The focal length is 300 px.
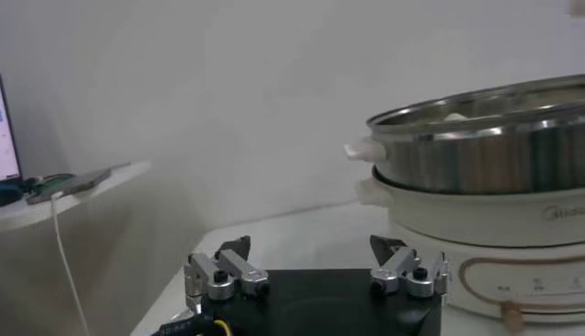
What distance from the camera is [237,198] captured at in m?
0.762

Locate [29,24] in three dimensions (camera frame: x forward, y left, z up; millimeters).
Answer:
(683, 609, 336)

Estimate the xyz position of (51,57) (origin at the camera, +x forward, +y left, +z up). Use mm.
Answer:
(698, 573, 265)

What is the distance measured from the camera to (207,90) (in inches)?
27.71

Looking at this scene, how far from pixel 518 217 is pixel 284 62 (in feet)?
1.813

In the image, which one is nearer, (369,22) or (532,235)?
(532,235)

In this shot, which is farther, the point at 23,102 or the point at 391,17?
the point at 23,102

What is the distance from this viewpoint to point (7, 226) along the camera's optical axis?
35.4cm

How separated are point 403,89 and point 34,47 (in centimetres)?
86.4

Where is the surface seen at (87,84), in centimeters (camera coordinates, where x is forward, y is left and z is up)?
(70.8, 49.6, 20.6)

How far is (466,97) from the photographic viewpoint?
19.31 inches

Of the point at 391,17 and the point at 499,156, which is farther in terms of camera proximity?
the point at 391,17

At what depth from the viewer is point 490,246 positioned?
29.9 cm

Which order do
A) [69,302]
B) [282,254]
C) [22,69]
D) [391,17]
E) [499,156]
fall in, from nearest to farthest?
[499,156], [282,254], [391,17], [22,69], [69,302]

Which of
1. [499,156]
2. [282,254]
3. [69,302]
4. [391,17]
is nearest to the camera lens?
[499,156]

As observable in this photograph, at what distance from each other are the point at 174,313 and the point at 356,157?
363 mm

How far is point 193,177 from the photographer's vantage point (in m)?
0.752

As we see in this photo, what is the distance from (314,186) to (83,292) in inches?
28.45

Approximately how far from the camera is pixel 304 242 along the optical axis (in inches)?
23.40

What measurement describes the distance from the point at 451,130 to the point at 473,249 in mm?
127

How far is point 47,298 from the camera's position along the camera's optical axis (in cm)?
86.2

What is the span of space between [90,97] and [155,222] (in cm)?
34.4

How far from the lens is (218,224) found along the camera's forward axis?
77.8 cm
